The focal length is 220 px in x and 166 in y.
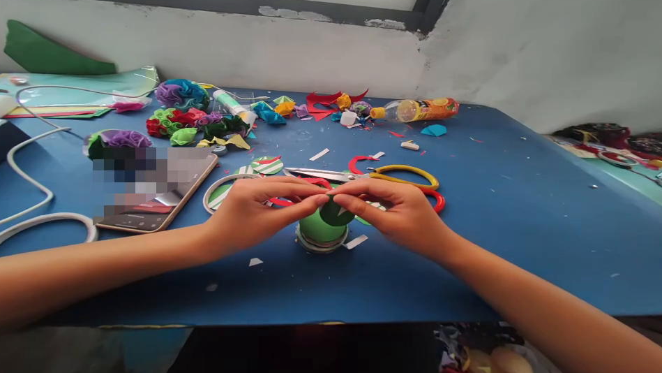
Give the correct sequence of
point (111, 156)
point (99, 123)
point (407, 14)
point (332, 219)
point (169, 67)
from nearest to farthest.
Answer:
point (332, 219), point (111, 156), point (99, 123), point (407, 14), point (169, 67)

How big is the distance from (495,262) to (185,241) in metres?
0.248

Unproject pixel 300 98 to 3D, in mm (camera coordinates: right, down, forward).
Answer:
(-90, -346, 610)

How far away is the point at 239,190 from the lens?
6.98 inches

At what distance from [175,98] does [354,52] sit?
0.436 m

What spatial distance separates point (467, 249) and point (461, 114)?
1.727ft

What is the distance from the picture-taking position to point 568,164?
0.456m

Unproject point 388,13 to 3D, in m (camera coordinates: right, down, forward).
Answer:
(0.124, -0.485, 0.411)

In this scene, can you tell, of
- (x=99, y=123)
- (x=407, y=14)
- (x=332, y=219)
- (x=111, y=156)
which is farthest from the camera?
(x=407, y=14)

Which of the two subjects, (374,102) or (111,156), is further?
(374,102)

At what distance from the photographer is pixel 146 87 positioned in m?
0.467

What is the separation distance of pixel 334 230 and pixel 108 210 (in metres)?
0.258

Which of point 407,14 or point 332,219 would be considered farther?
point 407,14

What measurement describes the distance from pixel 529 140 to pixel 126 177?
0.780 meters

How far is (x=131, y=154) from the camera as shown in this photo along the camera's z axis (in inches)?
12.08

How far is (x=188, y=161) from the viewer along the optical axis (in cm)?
30.3

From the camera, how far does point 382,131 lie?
453mm

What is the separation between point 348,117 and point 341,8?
30.2 cm

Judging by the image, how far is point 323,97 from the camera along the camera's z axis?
51.6 centimetres

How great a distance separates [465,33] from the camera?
0.462m

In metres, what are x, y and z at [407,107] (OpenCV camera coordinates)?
(0.161, -0.219, 0.449)

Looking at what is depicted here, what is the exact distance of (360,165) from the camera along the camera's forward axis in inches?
14.59

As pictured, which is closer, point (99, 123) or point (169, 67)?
point (99, 123)
